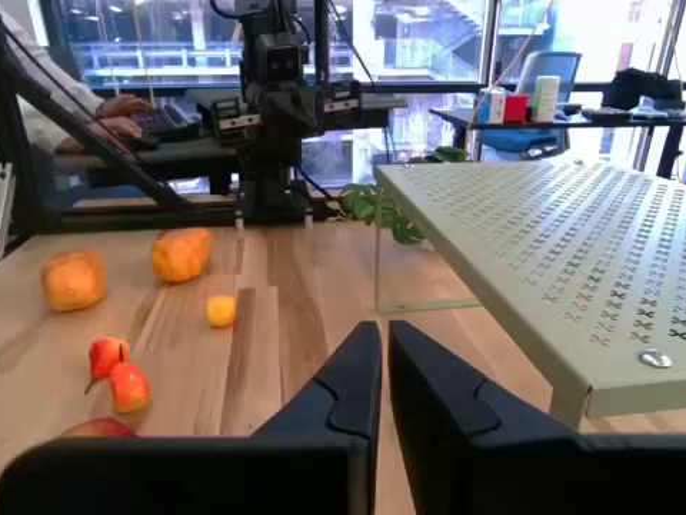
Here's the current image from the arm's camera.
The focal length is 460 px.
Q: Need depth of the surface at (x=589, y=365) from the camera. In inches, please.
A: 5.8 inches.
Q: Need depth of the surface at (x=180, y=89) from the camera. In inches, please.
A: 129.8 inches.
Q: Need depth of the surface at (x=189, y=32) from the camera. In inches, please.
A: 125.0 inches.
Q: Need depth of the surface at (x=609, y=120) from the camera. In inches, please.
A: 97.8 inches.
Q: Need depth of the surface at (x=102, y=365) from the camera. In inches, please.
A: 14.8 inches.
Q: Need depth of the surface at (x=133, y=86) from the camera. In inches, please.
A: 128.7 inches.
